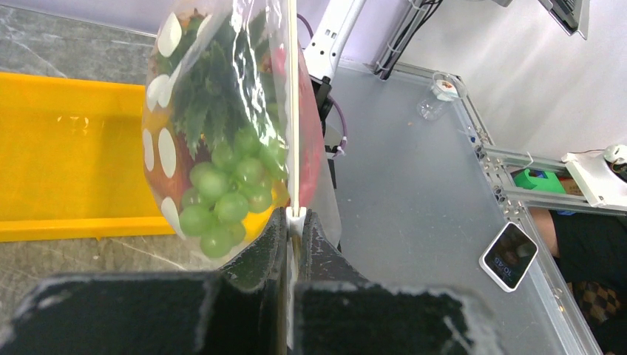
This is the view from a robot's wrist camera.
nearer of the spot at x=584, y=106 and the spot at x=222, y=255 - The spot at x=222, y=255.
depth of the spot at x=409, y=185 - 25.3 in.
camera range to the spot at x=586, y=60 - 43.0 in.
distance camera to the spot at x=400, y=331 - 1.2 in.
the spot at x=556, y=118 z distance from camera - 51.9 in.
